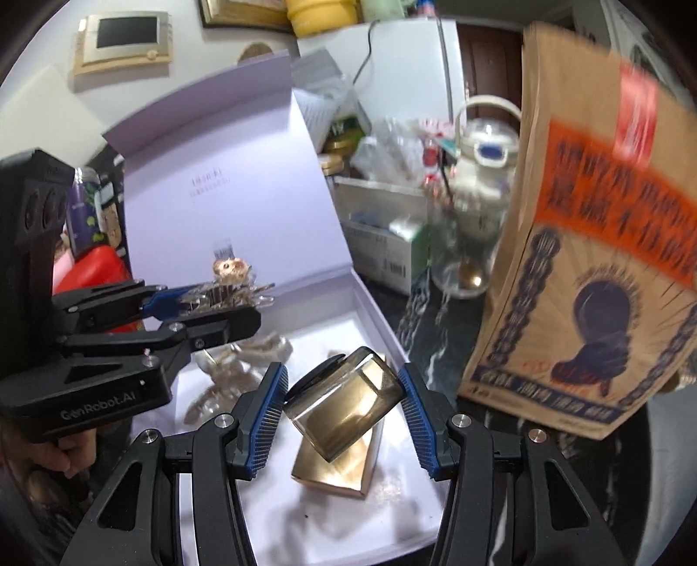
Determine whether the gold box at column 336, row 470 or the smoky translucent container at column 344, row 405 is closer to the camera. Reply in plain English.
Between the gold box at column 336, row 470 and the smoky translucent container at column 344, row 405, the lens is nearest to the smoky translucent container.

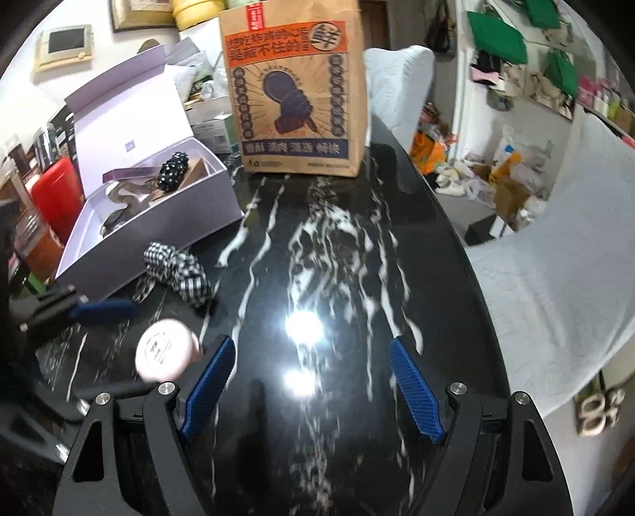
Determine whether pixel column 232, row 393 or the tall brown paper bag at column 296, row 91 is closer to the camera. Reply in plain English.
Between pixel column 232, row 393 and the tall brown paper bag at column 296, row 91, the lens is nearest to pixel column 232, row 393.

